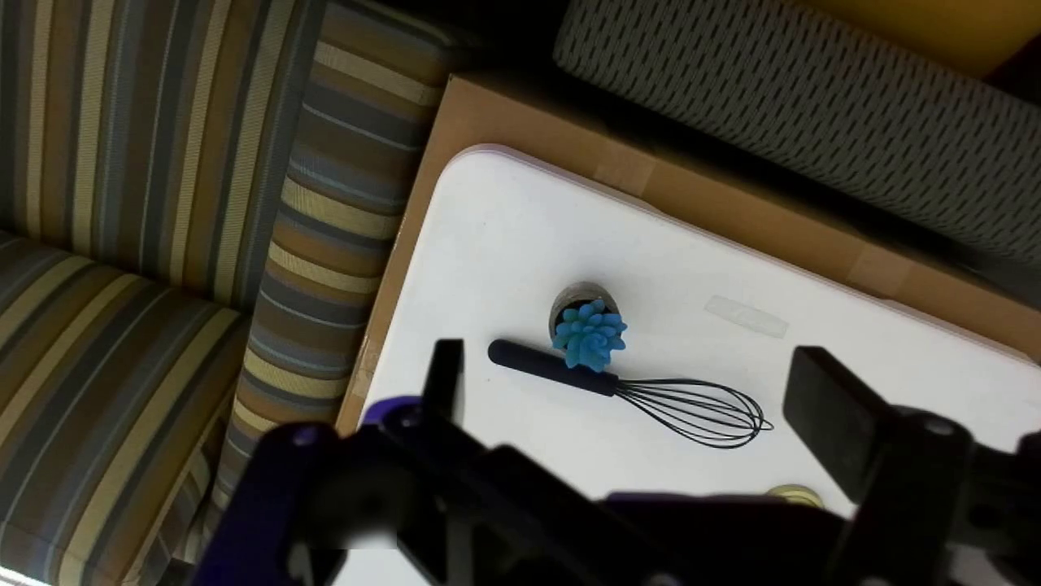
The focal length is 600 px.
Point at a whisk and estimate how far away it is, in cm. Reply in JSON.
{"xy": [713, 416], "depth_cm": 59.1}
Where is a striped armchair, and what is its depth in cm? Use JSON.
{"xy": [215, 120], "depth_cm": 73.7}
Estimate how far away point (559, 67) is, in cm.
54.7
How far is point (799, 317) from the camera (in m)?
0.549
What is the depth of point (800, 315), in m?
0.548
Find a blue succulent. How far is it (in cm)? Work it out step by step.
Location: (590, 328)
Edge pixels: (563, 312), (609, 356)
Size in pixels = sqrt((609 - 563)^2 + (356 - 312)^2) = 64 px
True size: about 5.4 cm
Depth = focal length * true size / size in pixels = 600 * 5.4 / 64 = 50.6 cm
